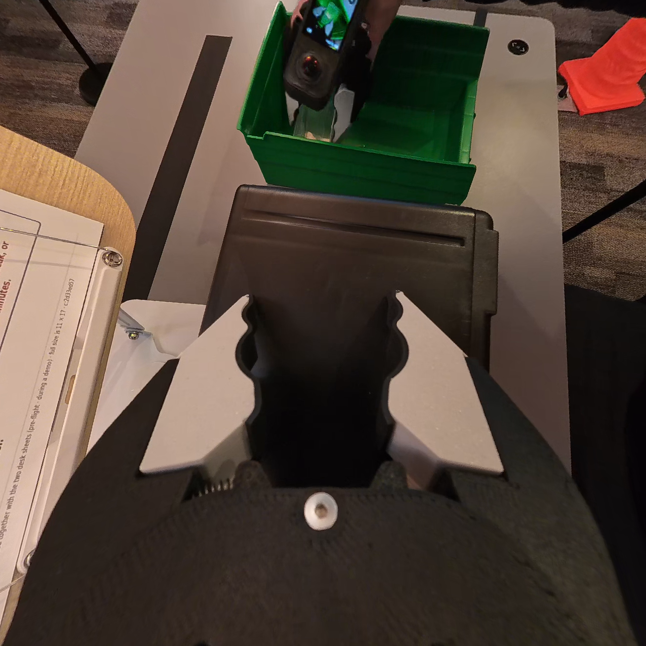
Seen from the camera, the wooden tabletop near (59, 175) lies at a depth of 20.1 cm.
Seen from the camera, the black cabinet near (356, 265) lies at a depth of 15.6 cm.
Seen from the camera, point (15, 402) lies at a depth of 16.9 cm.
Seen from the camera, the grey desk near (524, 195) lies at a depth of 40.8 cm.
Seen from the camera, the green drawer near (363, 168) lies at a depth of 33.8 cm.
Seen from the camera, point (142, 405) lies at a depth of 7.4 cm.
